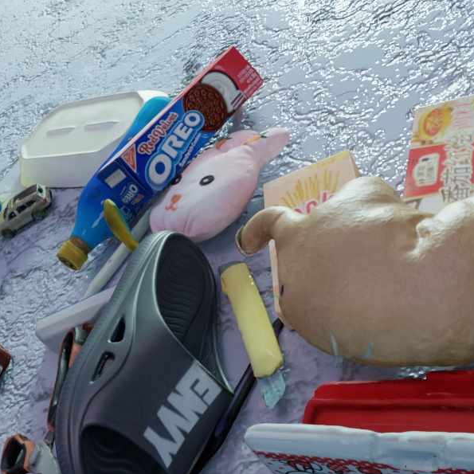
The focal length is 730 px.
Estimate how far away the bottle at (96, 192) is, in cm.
80.2
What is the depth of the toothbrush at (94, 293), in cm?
75.8
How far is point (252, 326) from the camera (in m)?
0.58
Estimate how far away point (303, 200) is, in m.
0.59
